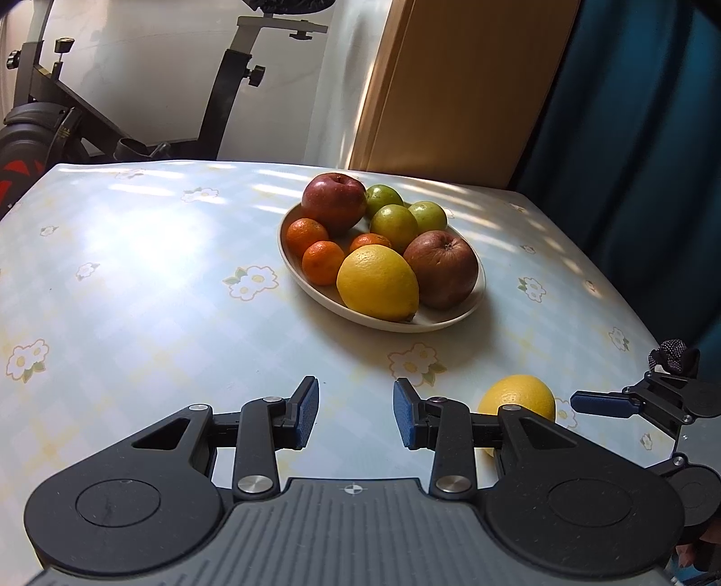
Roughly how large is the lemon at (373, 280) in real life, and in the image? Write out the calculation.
Real size ≈ 6.1 cm
Edge pixels: (339, 271), (418, 292)
Size in pixels = √((418 - 339)² + (292 - 271)²) = 82 px
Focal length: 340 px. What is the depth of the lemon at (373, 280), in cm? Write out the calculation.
Depth = focal length · real size / size in pixels = 340 · 6.1 / 82 = 25.3 cm
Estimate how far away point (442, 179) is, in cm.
57.6
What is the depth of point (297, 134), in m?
1.01
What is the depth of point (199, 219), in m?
0.32
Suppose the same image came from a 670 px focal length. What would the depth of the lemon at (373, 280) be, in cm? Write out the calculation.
Depth = focal length · real size / size in pixels = 670 · 6.1 / 82 = 49.8 cm
